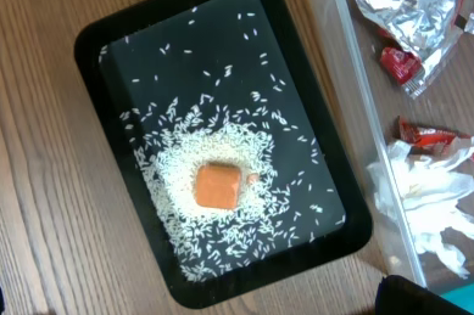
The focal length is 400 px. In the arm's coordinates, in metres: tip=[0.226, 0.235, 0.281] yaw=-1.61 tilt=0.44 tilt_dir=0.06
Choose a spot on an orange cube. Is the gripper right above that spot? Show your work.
Orange cube: pixel (218, 178)
Where the gripper would land: (200, 183)
Error right in the picture ≈ 0.016 m
Error up in the picture ≈ 0.006 m
Picture right, in the arm's axes = (cos(yaw), sin(yaw)) = (cos(-1.61), sin(-1.61)) = (-0.039, -0.999)
Picture up, in the arm's axes = (-sin(yaw), cos(yaw)) = (0.999, -0.039)
Move = error right · picture right + error up · picture up = 0.016 · (-0.039, -0.999) + 0.006 · (0.999, -0.039) = (0.005, -0.016) m
Target = tip + move = (0.226, 0.235) + (0.005, -0.016) = (0.231, 0.219) m
Distance to move = √(0.005² + (-0.016)²) = 0.017 m
Lined up (within 0.02 m)? 0.017 < 0.02, so yes
